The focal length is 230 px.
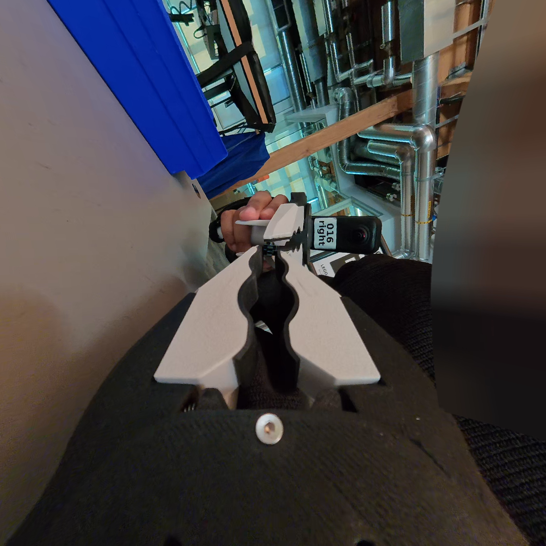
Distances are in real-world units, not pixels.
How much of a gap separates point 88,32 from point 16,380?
36.2cm

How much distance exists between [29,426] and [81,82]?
30.4 centimetres

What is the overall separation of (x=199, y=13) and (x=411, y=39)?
182.8 cm

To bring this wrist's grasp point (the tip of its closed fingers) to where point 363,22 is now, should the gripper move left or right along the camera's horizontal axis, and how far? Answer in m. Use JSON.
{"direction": "right", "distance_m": 1.236}

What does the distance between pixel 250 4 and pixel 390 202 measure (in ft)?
16.530

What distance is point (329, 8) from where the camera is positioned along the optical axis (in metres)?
3.236

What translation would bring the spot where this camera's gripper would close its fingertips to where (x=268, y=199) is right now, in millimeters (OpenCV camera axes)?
(-5, -63, 87)

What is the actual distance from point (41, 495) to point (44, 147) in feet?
0.620

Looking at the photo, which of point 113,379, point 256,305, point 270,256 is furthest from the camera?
point 256,305

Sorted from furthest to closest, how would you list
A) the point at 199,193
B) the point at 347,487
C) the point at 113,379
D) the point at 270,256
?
the point at 199,193, the point at 270,256, the point at 113,379, the point at 347,487

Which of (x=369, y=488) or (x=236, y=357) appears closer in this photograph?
(x=369, y=488)

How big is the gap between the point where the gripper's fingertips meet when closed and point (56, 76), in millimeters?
243

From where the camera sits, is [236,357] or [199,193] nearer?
[236,357]

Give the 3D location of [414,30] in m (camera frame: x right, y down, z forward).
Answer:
(1.201, -2.055, 1.944)

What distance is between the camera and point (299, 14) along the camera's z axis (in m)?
3.832

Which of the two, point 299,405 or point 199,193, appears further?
point 199,193

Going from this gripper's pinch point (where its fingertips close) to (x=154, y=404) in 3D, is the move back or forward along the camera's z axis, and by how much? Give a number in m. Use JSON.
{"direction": "back", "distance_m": 0.094}

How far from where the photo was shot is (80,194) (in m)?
0.164

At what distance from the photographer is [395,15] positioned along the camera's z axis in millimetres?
2133

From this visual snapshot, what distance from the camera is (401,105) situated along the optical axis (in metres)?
2.610

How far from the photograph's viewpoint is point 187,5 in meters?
3.886

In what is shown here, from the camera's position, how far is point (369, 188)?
387.6 cm

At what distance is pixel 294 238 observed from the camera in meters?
0.247

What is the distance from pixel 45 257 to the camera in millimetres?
121

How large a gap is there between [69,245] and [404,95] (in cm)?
351.0

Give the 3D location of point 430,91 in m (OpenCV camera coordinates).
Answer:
(1.491, -1.721, 2.174)

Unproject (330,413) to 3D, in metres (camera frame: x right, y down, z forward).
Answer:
(0.013, 0.032, 0.053)
